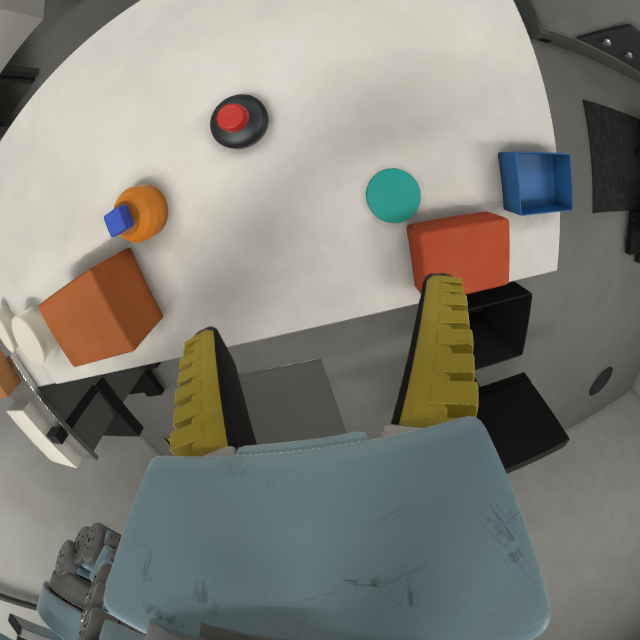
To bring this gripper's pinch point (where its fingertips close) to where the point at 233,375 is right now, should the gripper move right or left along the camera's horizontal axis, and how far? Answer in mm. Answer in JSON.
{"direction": "left", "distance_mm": 42}

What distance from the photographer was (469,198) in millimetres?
430

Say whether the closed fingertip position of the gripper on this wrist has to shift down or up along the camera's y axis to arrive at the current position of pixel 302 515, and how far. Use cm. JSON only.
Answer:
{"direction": "down", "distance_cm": 3.0}

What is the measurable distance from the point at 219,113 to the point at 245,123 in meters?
0.045

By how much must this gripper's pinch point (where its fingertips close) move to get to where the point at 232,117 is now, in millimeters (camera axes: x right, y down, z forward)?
(-132, -305, 178)

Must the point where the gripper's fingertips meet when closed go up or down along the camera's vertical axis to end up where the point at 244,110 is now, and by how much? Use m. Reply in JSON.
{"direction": "up", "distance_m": 0.318}

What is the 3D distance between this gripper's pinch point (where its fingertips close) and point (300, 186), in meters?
0.373

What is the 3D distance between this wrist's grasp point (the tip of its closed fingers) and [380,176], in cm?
38.3

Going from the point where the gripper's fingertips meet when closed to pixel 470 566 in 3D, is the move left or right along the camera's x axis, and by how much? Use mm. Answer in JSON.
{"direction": "right", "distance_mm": 20}

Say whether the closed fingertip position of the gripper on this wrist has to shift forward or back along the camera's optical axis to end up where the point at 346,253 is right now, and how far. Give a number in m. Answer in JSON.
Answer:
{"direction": "forward", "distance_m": 0.353}

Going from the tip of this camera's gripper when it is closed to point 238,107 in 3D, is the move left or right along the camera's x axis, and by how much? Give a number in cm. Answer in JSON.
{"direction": "left", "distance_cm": 12.2}

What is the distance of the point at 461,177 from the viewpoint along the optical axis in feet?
1.349

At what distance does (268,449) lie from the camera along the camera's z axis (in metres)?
0.058

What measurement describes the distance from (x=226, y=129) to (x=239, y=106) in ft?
0.136

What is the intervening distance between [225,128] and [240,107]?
0.131 ft

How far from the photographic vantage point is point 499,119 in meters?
0.342

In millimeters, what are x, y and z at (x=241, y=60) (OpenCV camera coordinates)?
(-135, -445, 307)

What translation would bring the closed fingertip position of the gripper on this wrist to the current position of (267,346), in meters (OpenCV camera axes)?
(-0.322, 0.160, 1.514)

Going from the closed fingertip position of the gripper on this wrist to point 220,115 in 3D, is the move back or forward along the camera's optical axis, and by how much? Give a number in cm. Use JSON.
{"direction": "forward", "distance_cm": 17.5}

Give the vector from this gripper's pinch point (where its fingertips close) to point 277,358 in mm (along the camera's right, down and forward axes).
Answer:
(-267, 240, 1560)
